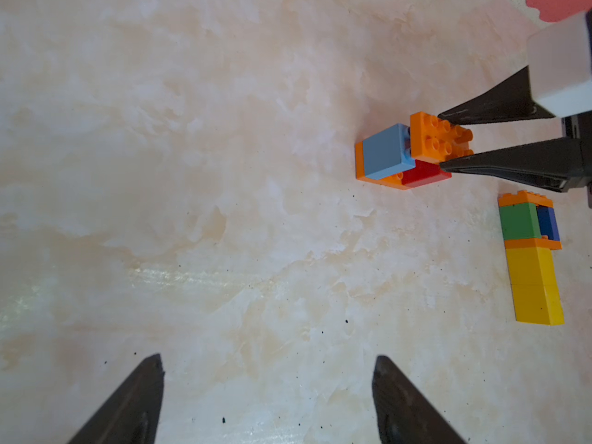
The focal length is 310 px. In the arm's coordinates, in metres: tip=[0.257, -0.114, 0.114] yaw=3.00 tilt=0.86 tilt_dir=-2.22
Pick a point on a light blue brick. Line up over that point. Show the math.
Light blue brick: at (384, 153)
Going straight down, the gripper lands at: (180, 326)
Offset right in the picture ≈ 0.145 m
Offset up in the picture ≈ 0.117 m
Picture right, in the arm's axes = (cos(yaw), sin(yaw)) = (cos(3.00), sin(3.00)) = (-0.990, 0.141)
Picture up, in the arm's axes = (-sin(yaw), cos(yaw)) = (-0.141, -0.990)
Move = offset right × picture right + offset up × picture up = 0.145 × (-0.990, 0.141) + 0.117 × (-0.141, -0.990) = (-0.160, -0.095) m
Target = tip + move = (0.257, -0.114) + (-0.160, -0.095) = (0.097, -0.209) m
Length of the move = √((-0.160)² + (-0.095)²) = 0.186 m
Lined up to begin with (within 0.02 m)? 0.186 ≥ 0.02, so no
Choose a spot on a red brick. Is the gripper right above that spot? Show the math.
Red brick: at (423, 176)
Going straight down, the gripper lands at: (180, 326)
Offset right in the picture ≈ 0.192 m
Offset up in the picture ≈ 0.105 m
Picture right, in the arm's axes = (cos(yaw), sin(yaw)) = (cos(3.00), sin(3.00)) = (-0.990, 0.141)
Picture up, in the arm's axes = (-sin(yaw), cos(yaw)) = (-0.141, -0.990)
Move = offset right × picture right + offset up × picture up = 0.192 × (-0.990, 0.141) + 0.105 × (-0.141, -0.990) = (-0.205, -0.077) m
Target = tip + move = (0.257, -0.114) + (-0.205, -0.077) = (0.052, -0.191) m
Length of the move = √((-0.205)² + (-0.077)²) = 0.219 m
Lined up (within 0.02 m)? 0.219 ≥ 0.02, so no
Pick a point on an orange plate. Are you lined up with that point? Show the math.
Orange plate: at (358, 164)
Going straight down, the gripper lands at: (180, 326)
Offset right in the picture ≈ 0.147 m
Offset up in the picture ≈ 0.116 m
Picture right, in the arm's axes = (cos(yaw), sin(yaw)) = (cos(3.00), sin(3.00)) = (-0.990, 0.141)
Picture up, in the arm's axes = (-sin(yaw), cos(yaw)) = (-0.141, -0.990)
Move = offset right × picture right + offset up × picture up = 0.147 × (-0.990, 0.141) + 0.116 × (-0.141, -0.990) = (-0.162, -0.094) m
Target = tip + move = (0.257, -0.114) + (-0.162, -0.094) = (0.095, -0.208) m
Length of the move = √((-0.162)² + (-0.094)²) = 0.187 m
Lined up (within 0.02 m)? 0.187 ≥ 0.02, so no
